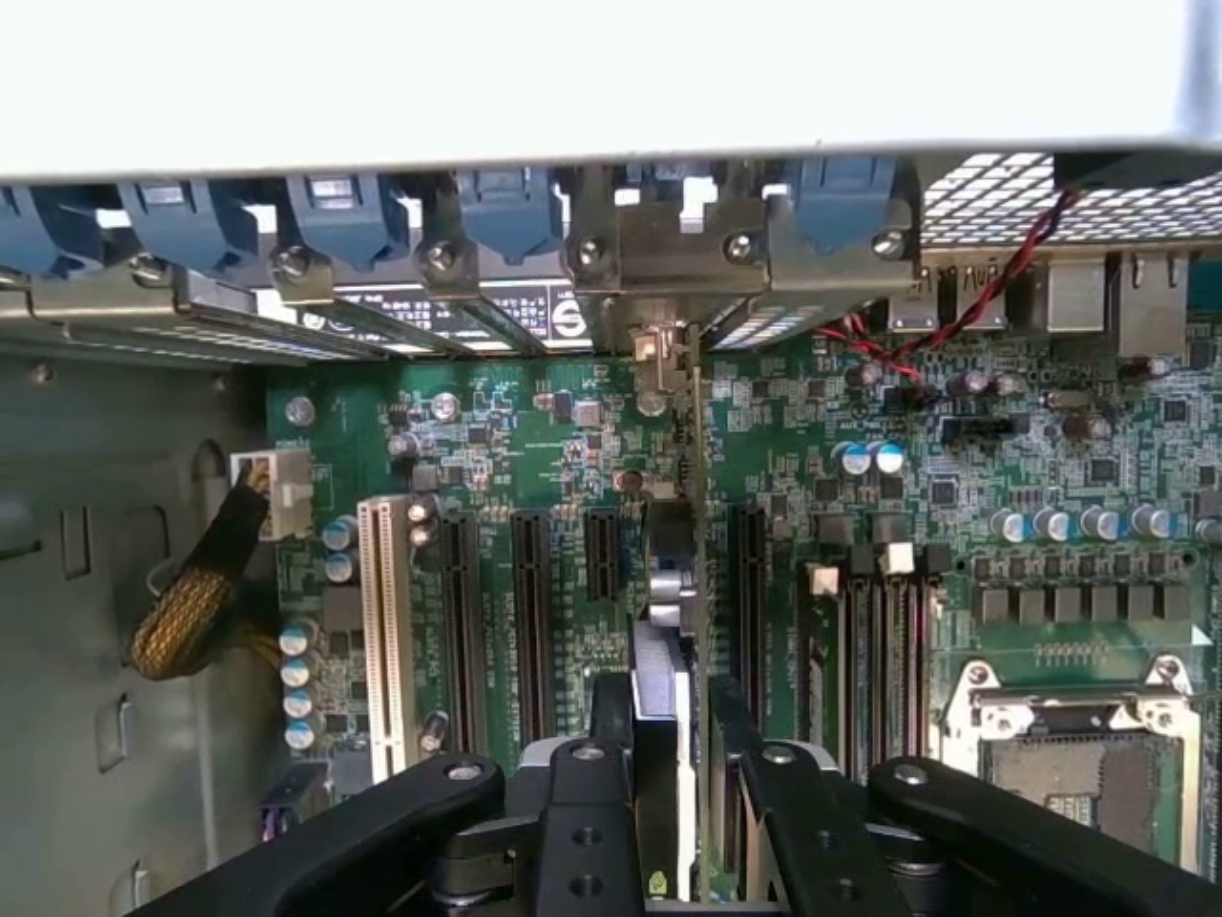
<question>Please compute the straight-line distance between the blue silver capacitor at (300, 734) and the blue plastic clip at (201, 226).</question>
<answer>About 6.5 in.</answer>
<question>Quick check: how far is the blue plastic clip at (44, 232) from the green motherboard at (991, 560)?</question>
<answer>About 8.8 in.</answer>
